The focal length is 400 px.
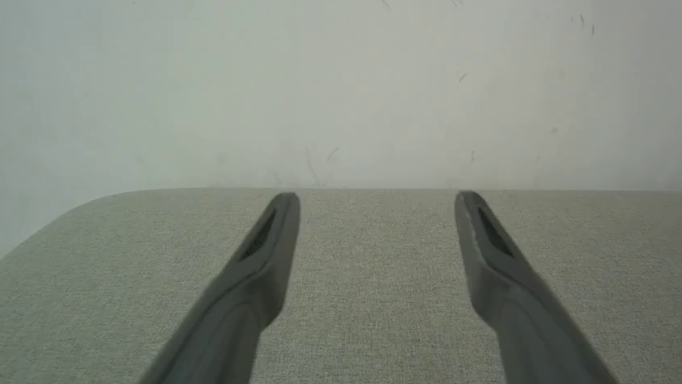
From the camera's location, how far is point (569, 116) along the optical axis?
570 millimetres

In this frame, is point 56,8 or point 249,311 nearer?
point 249,311

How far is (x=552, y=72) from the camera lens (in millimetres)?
541

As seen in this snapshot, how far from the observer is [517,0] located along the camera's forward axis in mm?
498

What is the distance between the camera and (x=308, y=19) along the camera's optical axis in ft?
1.800

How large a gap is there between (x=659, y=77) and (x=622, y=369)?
487 millimetres

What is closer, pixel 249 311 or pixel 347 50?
pixel 249 311

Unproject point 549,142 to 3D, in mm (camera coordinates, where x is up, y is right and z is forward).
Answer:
(76, 328, 596)

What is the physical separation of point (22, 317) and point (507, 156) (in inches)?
23.62

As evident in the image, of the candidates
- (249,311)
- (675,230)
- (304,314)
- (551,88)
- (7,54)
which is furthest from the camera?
(7,54)

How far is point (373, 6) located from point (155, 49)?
1.065 ft

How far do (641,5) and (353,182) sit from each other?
499mm

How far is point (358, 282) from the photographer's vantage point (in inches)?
13.65

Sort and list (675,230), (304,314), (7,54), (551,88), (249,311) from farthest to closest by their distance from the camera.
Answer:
(7,54) > (551,88) > (675,230) > (304,314) > (249,311)

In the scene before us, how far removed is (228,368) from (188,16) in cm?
60.1

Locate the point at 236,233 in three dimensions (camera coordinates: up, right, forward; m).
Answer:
(-0.042, -0.107, 0.441)

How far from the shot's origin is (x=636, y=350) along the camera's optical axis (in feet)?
0.862

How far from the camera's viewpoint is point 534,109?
573 millimetres

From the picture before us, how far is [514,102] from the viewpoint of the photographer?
0.570 metres

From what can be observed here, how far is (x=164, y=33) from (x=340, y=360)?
521 mm

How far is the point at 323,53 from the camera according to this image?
22.46 inches

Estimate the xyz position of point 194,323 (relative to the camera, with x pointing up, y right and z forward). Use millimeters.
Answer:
(-22, -24, 74)

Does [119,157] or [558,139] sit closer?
[558,139]
